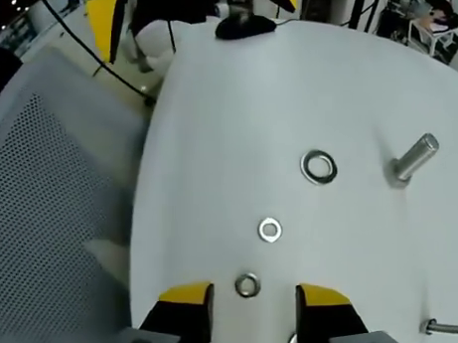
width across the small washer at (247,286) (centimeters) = 1.9
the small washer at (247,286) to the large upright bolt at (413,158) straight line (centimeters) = 17.7
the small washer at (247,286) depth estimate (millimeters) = 146
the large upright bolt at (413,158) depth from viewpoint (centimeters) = 14.1
